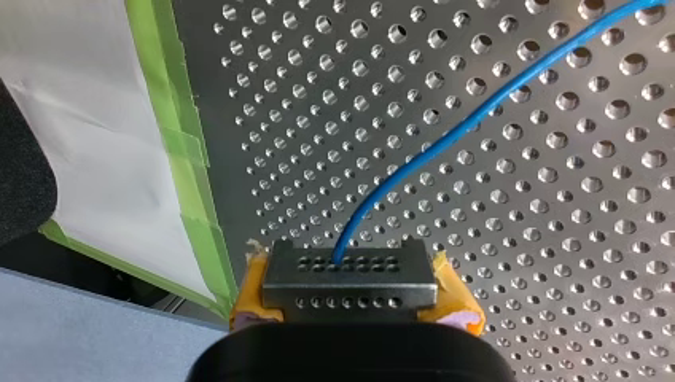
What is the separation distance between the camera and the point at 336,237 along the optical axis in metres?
0.34

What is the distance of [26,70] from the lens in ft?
1.42

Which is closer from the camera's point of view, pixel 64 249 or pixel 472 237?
pixel 472 237

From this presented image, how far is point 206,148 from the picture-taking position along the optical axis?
0.35 meters

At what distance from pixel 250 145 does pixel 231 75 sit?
5.0 centimetres

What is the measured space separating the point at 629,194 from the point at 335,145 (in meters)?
0.16

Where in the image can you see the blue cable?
(446, 140)

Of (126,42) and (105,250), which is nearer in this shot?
(126,42)

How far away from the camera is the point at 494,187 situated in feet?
0.84

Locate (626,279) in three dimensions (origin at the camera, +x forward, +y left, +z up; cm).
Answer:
(25.3, -15.1, -3.9)

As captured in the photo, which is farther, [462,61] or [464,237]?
[464,237]

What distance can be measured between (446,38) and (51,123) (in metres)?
0.41

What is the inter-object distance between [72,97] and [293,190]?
22.8 centimetres

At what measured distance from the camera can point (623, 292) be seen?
25.8 centimetres

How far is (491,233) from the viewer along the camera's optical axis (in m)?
0.28

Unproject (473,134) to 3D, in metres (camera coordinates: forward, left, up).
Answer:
(0.243, -0.068, 0.035)

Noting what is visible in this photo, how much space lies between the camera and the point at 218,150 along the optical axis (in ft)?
1.13

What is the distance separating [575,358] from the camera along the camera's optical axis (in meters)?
0.30
